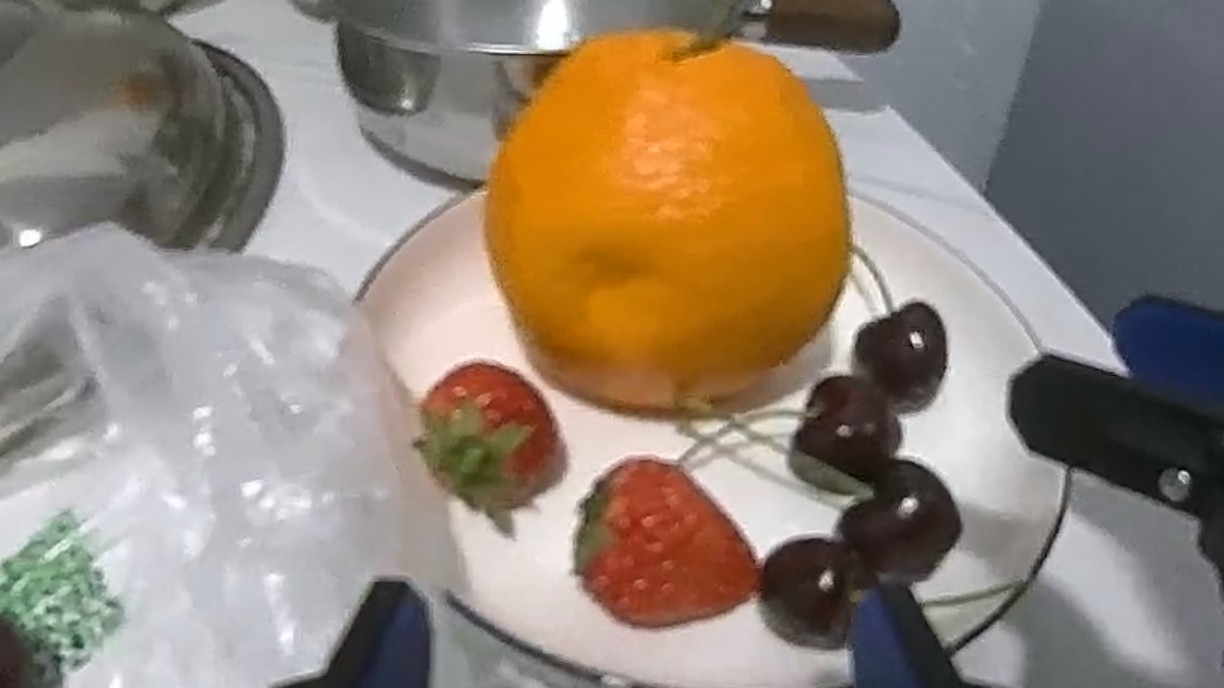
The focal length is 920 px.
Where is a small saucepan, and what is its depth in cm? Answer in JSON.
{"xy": [452, 11], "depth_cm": 27.8}
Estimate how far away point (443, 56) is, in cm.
27.4
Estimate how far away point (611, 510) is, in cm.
18.5
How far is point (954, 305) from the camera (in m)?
0.263
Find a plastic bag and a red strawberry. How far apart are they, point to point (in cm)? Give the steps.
Plastic bag: at (176, 411), depth ~ 17.3 cm
Red strawberry: at (659, 553), depth ~ 18.2 cm
Difference in the image plane ~ 10.3 cm
Depth difference = 18.2 - 17.3 = 0.9 cm
Distance = sqrt(difference in the image plane**2 + depth difference**2) = sqrt(10.3**2 + 0.9**2) = 10.3 cm
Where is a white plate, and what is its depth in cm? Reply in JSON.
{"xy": [434, 303], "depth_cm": 25.0}
